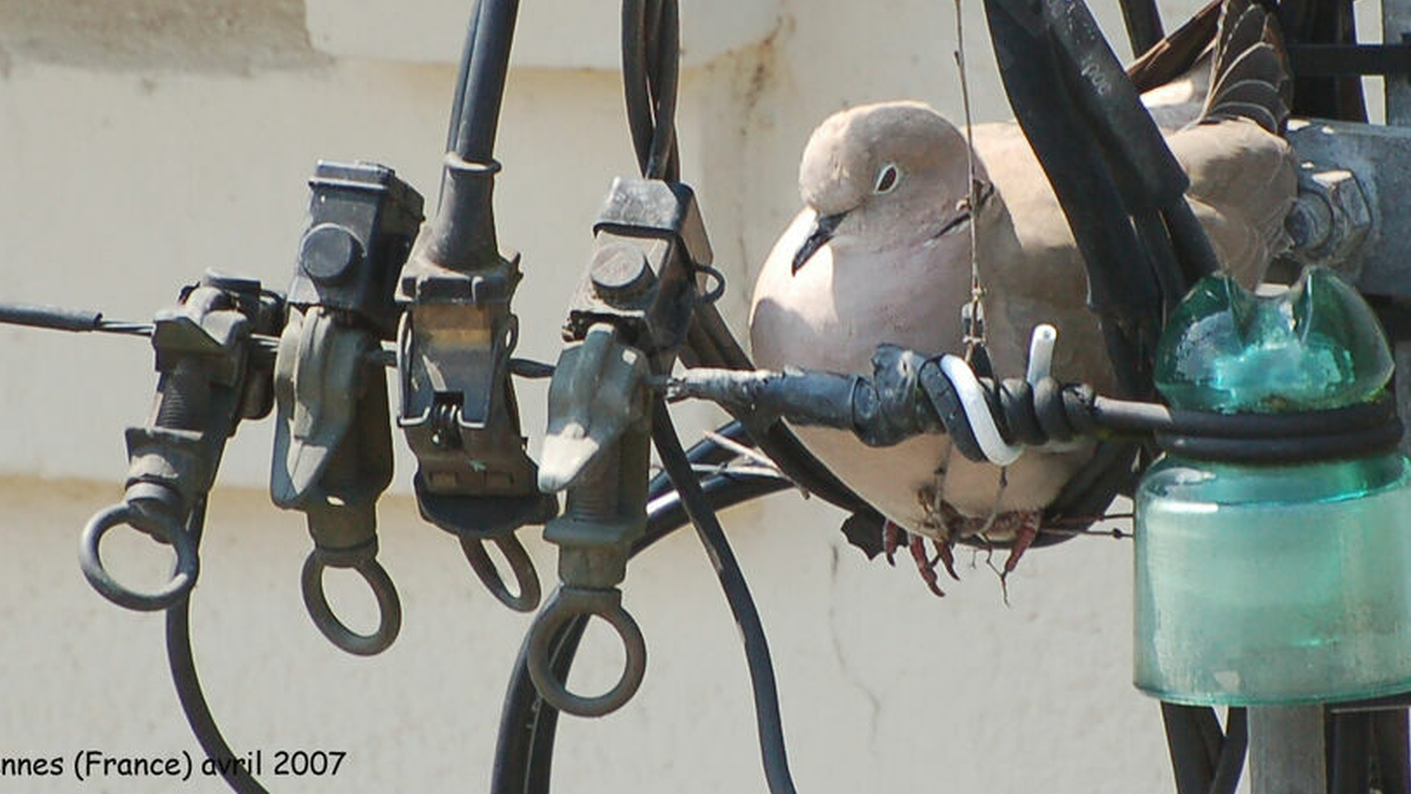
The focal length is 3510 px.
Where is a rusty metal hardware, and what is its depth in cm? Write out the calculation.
Pixel: (613, 418)
Edge pixels: (571, 713), (651, 183)
Size in pixels = √((651 − 571)² + (713 − 183)²) = 536 px
Real size ≈ 13.0 cm
Distance from the camera = focal length × real size ÷ size in pixels = 3510 × 13.0 ÷ 536 = 85.1 cm
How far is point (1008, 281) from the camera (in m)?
0.968
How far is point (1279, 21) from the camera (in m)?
1.019
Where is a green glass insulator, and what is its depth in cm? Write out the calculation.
Pixel: (1281, 524)
Edge pixels: (1267, 293), (1291, 700)
Size in pixels = √((1291 − 1267)² + (700 − 293)²) = 408 px
Real size ≈ 9.4 cm
Distance from the camera = focal length × real size ÷ size in pixels = 3510 × 9.4 ÷ 408 = 80.9 cm
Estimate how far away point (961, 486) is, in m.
0.947
